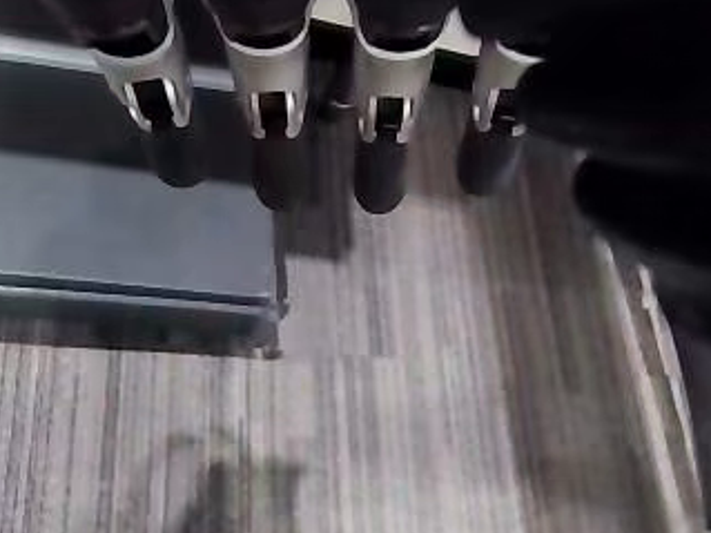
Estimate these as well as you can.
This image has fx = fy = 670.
### The point at x=141, y=23 vs the point at x=59, y=161: is the first one farther from the camera?
no

### In this picture, how far from the camera is the point at x=121, y=402? A rough figure will do.
0.60 metres

### what depth is the point at x=375, y=181 at
A rough figure will do.
0.17 metres

